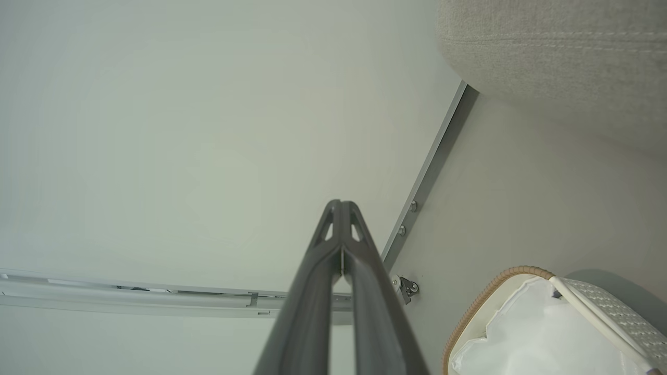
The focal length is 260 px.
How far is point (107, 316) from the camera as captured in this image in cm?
64.0

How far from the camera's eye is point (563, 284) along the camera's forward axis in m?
0.285

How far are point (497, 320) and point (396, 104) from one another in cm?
49.3

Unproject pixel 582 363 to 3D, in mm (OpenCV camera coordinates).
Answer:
(347, 245, 330)

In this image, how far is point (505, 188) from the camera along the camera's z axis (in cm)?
55.2

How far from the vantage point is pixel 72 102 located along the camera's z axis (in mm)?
519

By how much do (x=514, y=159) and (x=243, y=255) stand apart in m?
0.773

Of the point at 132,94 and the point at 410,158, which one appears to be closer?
the point at 132,94

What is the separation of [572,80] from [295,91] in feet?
1.672

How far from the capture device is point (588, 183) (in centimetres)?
39.9

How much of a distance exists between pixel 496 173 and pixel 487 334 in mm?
343

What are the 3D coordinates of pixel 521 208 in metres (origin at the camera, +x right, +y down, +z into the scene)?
(0.382, 0.043, 0.508)

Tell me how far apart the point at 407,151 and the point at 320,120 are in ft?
0.841

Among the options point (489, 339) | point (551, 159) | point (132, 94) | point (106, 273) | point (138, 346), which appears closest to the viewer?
point (489, 339)

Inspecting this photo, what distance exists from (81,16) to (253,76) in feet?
1.107

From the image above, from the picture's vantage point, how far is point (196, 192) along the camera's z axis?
2.208 ft

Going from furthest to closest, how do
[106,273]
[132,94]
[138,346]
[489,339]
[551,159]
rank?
[106,273]
[138,346]
[132,94]
[551,159]
[489,339]

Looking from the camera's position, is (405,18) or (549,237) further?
(405,18)

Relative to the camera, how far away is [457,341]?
0.432m

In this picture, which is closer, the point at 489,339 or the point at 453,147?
the point at 489,339

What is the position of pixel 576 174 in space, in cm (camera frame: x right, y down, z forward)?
(41.5, -2.2, 42.1)

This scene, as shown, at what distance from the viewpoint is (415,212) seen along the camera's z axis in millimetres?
873

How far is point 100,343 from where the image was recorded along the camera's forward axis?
58.3 centimetres
